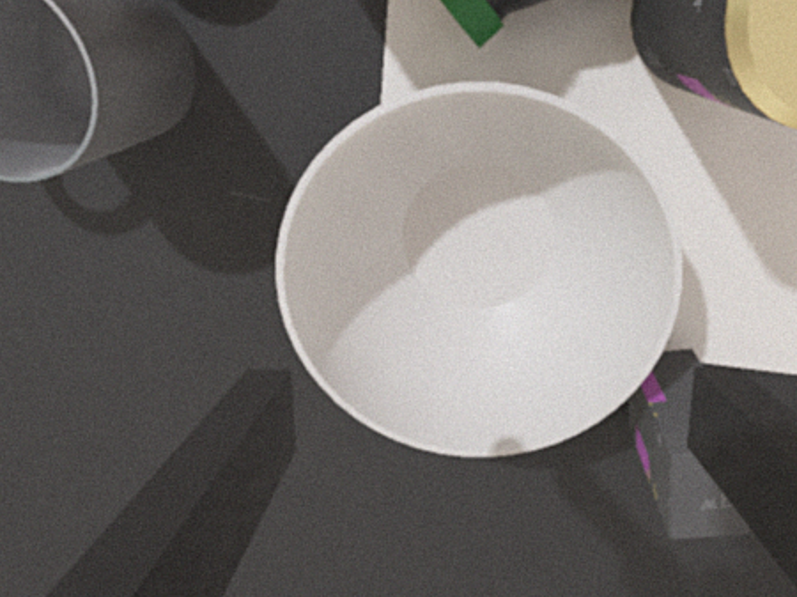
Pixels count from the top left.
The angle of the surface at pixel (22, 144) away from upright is 1 degree.
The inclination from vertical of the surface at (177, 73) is 1 degree.
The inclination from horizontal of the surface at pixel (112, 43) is 90 degrees.
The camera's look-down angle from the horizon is 64 degrees.
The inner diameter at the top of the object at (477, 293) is 15.6 cm.
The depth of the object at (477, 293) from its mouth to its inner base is 6.7 cm.
